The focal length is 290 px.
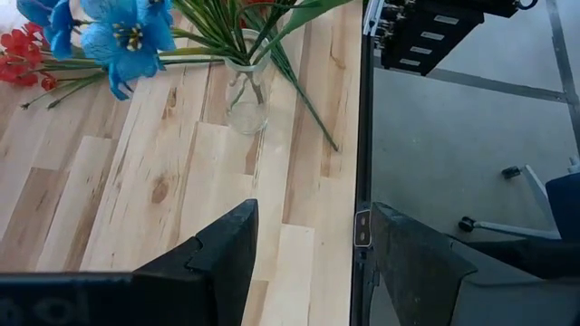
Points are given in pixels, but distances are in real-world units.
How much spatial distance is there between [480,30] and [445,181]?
1.02 metres

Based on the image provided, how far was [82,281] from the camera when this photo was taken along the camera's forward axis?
0.03m

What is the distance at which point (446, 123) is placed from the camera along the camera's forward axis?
1.48 metres

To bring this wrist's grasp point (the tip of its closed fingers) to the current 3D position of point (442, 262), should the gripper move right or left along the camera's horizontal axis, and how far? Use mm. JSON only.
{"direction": "right", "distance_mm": 23}

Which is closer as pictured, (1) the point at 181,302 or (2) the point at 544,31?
(1) the point at 181,302

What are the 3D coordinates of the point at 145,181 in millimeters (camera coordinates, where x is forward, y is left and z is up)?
(362, 181, -20)

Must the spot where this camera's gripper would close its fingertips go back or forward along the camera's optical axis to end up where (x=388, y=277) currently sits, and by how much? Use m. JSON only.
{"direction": "back", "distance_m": 0.018}

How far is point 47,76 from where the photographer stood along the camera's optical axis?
37.3cm

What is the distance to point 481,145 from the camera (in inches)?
57.73

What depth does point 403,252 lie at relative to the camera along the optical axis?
0.08 meters

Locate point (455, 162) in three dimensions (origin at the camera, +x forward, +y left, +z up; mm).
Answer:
(1414, -792, 14)

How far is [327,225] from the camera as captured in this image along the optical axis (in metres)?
0.38

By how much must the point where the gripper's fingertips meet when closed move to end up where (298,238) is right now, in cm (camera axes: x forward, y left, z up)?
(25.9, 0.2, -7.3)

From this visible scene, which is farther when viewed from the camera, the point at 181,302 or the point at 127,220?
the point at 127,220

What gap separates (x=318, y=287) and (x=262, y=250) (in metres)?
0.08

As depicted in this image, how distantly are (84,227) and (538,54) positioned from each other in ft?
7.62

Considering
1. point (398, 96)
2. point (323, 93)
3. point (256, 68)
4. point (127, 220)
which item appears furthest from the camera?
point (398, 96)

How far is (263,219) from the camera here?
369 mm

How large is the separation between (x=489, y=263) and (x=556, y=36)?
2490mm

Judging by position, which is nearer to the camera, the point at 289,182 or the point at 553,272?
the point at 289,182

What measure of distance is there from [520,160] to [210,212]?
5.502ft

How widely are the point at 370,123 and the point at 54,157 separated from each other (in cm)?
41.5

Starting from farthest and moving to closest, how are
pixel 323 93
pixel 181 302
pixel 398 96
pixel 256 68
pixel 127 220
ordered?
pixel 398 96 → pixel 323 93 → pixel 127 220 → pixel 256 68 → pixel 181 302

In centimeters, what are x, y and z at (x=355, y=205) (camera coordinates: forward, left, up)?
(39.2, -8.5, -5.3)

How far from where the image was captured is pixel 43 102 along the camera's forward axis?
37.1 centimetres

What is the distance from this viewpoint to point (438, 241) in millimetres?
74

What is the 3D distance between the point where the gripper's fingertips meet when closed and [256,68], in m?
0.21
